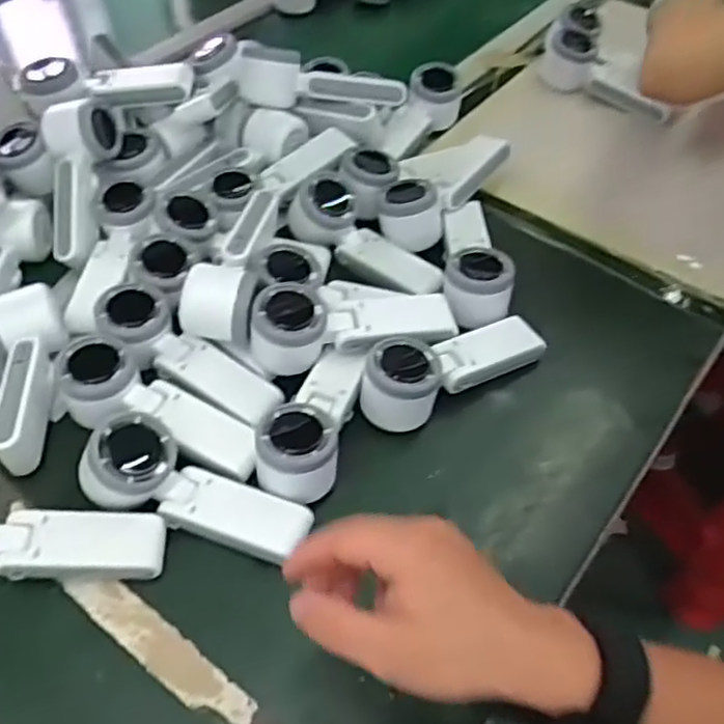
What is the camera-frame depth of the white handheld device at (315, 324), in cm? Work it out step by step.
Opposite edges: (250, 329), (457, 329)
True size across the line of sight ≈ 16.6 cm
Size in the image = 457 - 250 = 207 px
Focal length ≈ 720 px
Distance = focal length × true size / size in the image = 720 × 16.6 / 207 = 57.7 cm
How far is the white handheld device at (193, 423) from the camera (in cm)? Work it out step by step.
Opposite edges: (57, 356), (247, 479)
True size across the line of sight ≈ 16.9 cm
Size in the image = √((247 - 57)² + (479 - 356)²) = 226 px
Distance = focal length × true size / size in the image = 720 × 16.9 / 226 = 53.8 cm
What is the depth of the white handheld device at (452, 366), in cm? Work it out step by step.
Opposite edges: (360, 409), (521, 318)
True size across the line of sight ≈ 14.9 cm
Size in the image = √((521 - 360)² + (409 - 318)²) = 185 px
Distance = focal length × true size / size in the image = 720 × 14.9 / 185 = 58.0 cm
